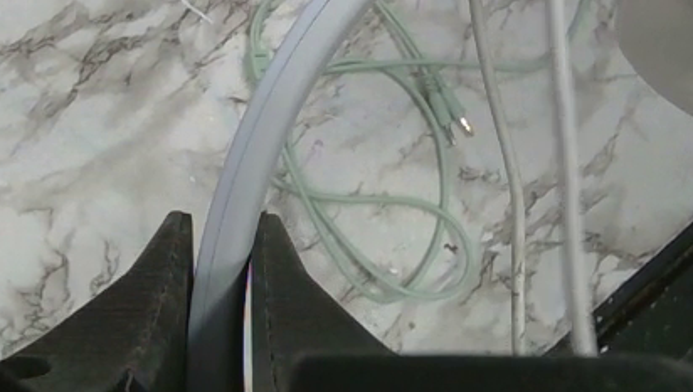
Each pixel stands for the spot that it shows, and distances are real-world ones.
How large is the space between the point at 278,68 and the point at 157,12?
314 mm

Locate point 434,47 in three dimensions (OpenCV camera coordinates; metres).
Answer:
(0.055, -0.094, 0.465)

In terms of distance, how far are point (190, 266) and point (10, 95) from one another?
12.39 inches

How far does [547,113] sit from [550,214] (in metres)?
0.066

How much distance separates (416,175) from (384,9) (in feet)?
0.344

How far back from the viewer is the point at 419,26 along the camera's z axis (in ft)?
1.514

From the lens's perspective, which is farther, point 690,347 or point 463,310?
point 690,347

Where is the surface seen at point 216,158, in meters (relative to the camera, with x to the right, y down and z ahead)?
(-0.076, -0.022, 0.417)

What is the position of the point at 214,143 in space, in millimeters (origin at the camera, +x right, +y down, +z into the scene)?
(-77, -30, 416)

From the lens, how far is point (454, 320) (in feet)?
1.540

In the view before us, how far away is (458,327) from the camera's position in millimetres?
470

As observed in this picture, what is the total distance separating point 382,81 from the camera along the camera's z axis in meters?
0.453

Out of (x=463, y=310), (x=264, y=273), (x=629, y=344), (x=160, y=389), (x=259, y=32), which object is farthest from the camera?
(x=629, y=344)

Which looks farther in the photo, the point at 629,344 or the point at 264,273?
the point at 629,344

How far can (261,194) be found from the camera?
4.62 inches

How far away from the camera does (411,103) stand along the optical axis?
0.459 m

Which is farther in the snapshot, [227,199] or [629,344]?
[629,344]

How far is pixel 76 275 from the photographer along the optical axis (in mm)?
390

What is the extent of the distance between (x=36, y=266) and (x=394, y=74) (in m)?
0.239

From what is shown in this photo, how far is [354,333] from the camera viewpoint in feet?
0.290

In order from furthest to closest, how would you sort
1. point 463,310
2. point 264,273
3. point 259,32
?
point 463,310, point 259,32, point 264,273

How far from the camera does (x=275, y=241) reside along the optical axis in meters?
0.123

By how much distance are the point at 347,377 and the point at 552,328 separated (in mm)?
482
